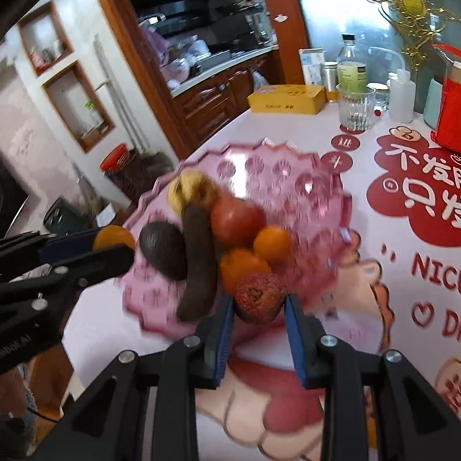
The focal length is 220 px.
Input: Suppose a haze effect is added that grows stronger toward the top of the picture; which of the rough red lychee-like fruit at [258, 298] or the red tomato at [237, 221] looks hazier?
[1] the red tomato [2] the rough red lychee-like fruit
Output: 1
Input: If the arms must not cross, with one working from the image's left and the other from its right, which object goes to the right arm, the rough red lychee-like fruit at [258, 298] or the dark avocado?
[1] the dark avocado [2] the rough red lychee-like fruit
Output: 2
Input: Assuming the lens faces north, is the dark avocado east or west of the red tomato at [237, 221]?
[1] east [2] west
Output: 2
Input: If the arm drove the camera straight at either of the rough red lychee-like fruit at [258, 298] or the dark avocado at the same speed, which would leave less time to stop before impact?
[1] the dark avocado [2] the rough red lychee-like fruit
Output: 2
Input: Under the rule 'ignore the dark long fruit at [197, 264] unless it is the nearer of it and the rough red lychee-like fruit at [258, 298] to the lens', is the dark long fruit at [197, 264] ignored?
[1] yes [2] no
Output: 1
